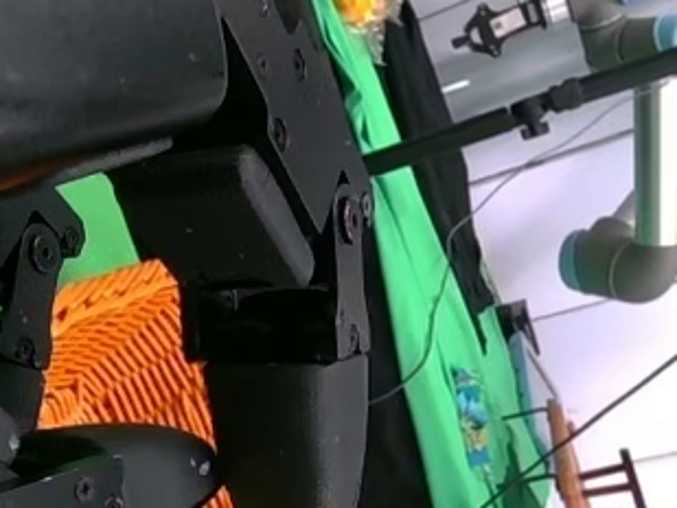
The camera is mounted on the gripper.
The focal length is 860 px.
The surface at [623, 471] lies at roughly 1.34 meters from the camera.
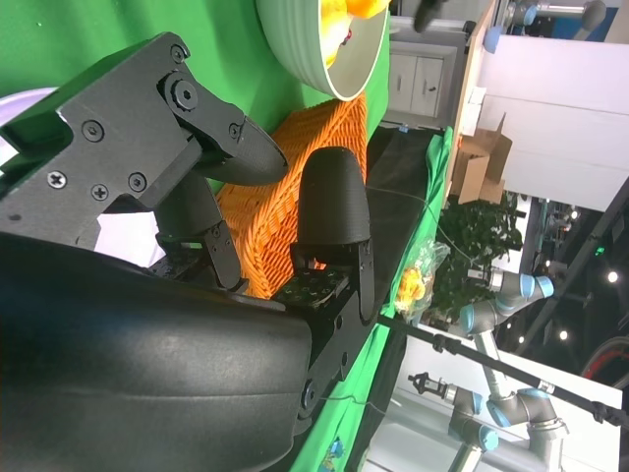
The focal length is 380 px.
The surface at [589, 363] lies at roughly 4.03 meters from the camera.
